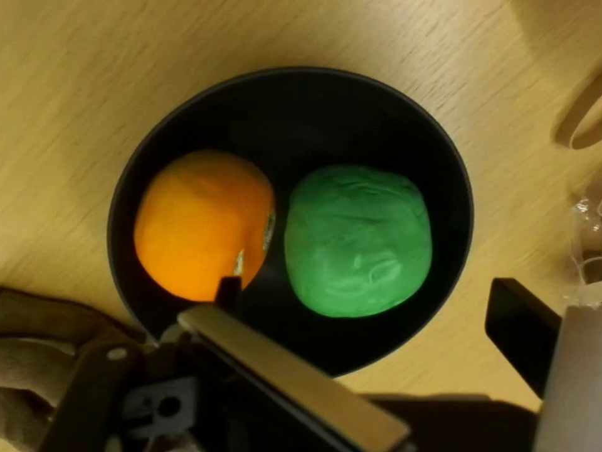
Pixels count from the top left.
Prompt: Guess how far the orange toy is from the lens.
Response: Maybe 202 mm.

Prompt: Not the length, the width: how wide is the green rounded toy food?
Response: Around 71 mm, I'd say.

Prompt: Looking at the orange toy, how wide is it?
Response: About 65 mm across.

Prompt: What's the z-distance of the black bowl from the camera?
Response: Somewhere near 245 mm.

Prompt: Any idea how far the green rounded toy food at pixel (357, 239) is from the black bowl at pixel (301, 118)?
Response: Roughly 76 mm.

